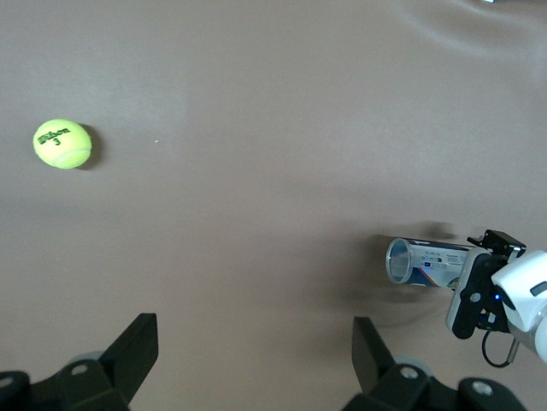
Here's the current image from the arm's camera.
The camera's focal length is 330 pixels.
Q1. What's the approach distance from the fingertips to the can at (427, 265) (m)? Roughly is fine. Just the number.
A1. 0.33

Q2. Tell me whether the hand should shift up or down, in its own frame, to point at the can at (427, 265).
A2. down

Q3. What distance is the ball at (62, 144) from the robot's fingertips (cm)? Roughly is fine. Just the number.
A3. 42

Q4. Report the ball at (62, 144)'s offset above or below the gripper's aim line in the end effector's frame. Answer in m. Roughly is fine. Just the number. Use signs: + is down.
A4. -0.12

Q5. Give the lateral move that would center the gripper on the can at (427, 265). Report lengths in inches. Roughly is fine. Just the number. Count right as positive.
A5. 9

